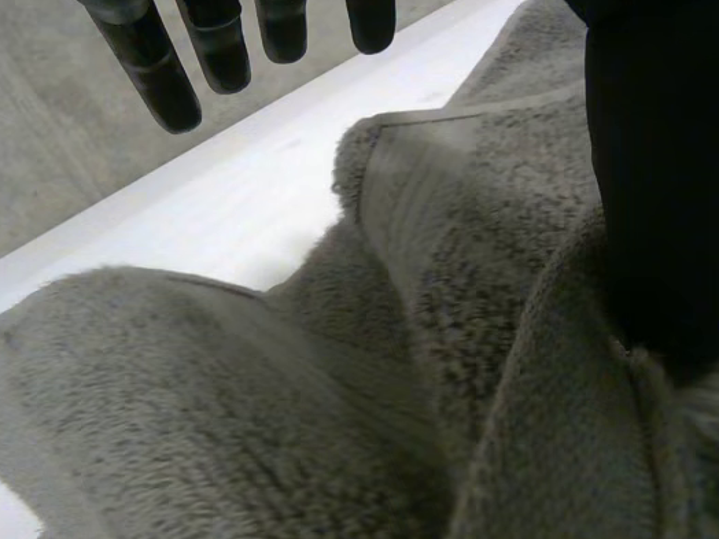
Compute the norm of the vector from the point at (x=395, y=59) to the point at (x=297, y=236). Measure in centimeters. 37.1 centimeters.
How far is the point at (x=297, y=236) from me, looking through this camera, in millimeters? 282 millimeters.
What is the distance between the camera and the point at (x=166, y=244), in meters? 0.364 meters.
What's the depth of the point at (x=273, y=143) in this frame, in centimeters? 46.8 centimeters.
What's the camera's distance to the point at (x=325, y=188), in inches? 12.7 inches.
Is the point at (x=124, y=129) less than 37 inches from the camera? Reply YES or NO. YES.
